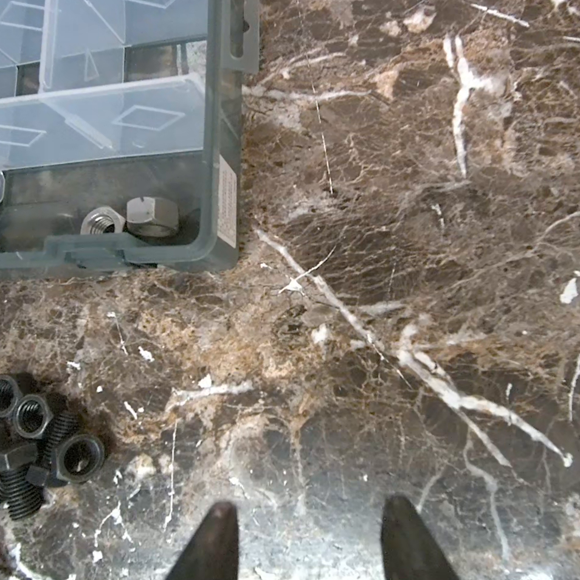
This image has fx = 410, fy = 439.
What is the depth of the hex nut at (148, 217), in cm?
18.9
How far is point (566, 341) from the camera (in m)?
0.18
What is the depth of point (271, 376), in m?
0.20
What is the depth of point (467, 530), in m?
0.18
